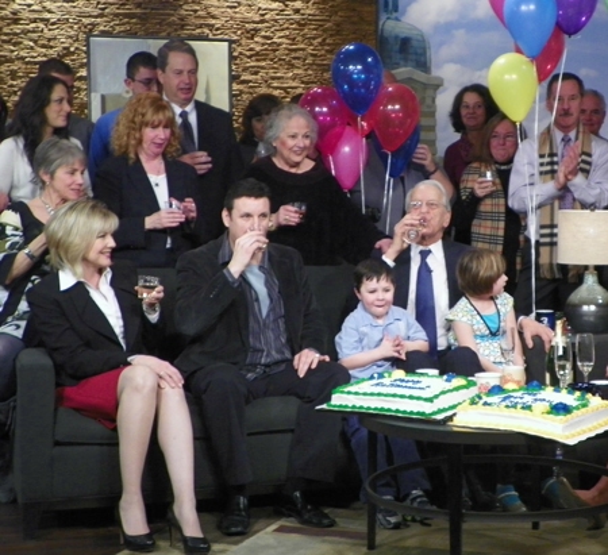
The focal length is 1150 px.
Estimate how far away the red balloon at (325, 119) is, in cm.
595.3
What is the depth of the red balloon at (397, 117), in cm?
566.8
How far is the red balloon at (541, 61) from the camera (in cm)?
567.6
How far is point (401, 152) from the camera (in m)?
5.824
